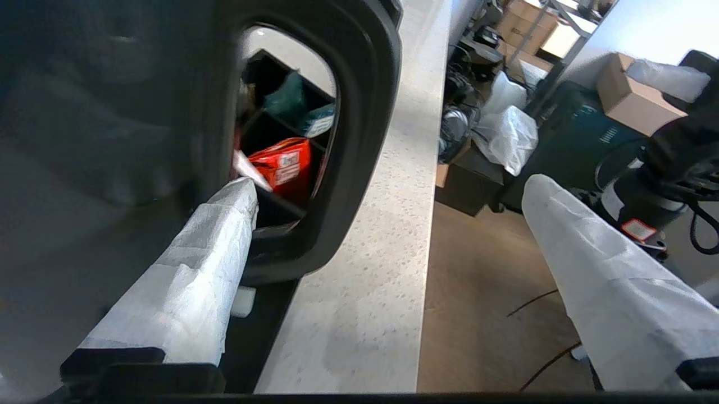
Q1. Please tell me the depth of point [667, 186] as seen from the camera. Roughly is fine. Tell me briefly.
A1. It's roughly 0.43 metres from the lens.

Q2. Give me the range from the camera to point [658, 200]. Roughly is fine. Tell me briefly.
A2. It's roughly 0.45 metres from the lens.

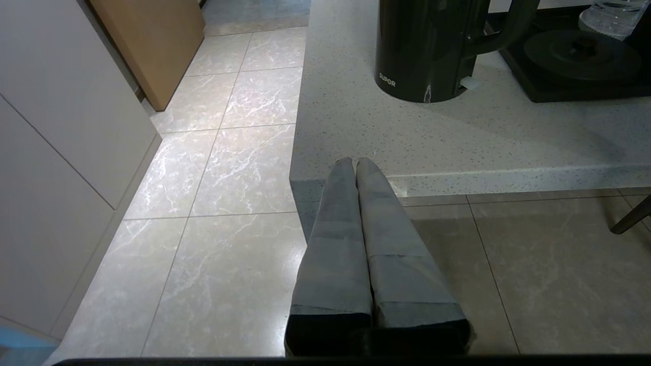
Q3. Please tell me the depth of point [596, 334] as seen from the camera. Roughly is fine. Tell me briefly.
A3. It's roughly 1.03 metres from the lens.

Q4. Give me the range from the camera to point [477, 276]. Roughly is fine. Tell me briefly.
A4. It's roughly 1.20 metres from the lens.

